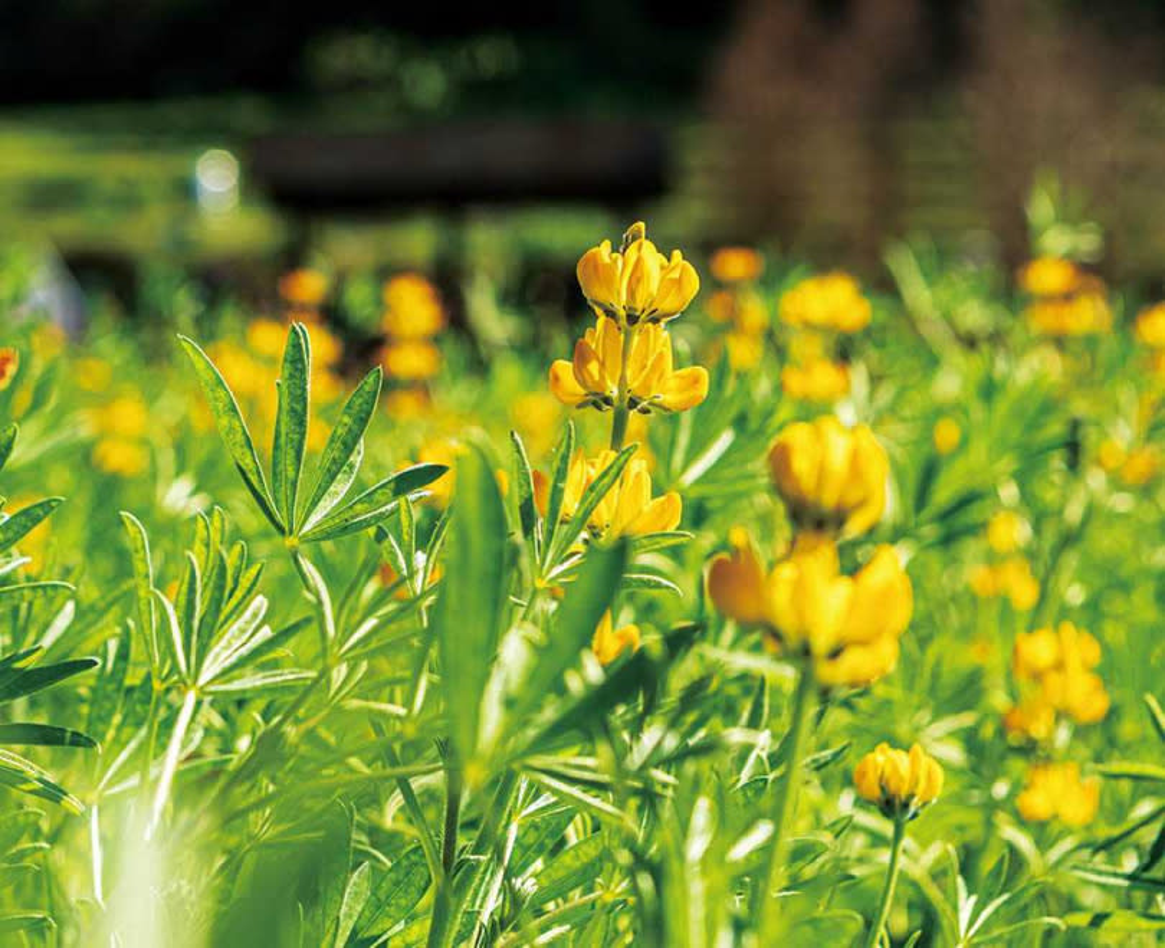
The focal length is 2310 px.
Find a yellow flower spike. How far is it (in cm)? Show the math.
Position in the image: (640, 371)
Endpoints: (551, 366), (706, 380)
Size in pixels = sqrt((706 - 551)^2 + (380 - 366)^2) = 156 px
Physical size ≈ 4.1 cm
Depth = focal length * physical size / size in pixels = 2310 * 4.1 / 156 = 60.7 cm
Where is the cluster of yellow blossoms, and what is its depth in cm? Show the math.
Position in the image: (811, 566)
Endpoints: (820, 419), (826, 684)
Size in pixels = sqrt((826 - 820)^2 + (684 - 419)^2) = 265 px
Physical size ≈ 5.4 cm
Depth = focal length * physical size / size in pixels = 2310 * 5.4 / 265 = 47.1 cm
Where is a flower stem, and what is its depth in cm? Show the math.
Position in the image: (787, 803)
Endpoints: (764, 932), (807, 668)
Size in pixels = sqrt((807 - 764)^2 + (932 - 668)^2) = 267 px
Physical size ≈ 5.4 cm
Depth = focal length * physical size / size in pixels = 2310 * 5.4 / 267 = 46.7 cm
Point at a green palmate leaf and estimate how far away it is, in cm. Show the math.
Position in the image: (471, 596)
Endpoints: (462, 760), (479, 449)
Size in pixels = sqrt((479 - 462)^2 + (760 - 449)^2) = 311 px
Physical size ≈ 6.2 cm
Depth = focal length * physical size / size in pixels = 2310 * 6.2 / 311 = 46.1 cm
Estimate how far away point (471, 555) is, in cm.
46.3
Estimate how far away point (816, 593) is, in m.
0.462
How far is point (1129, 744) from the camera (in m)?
0.879
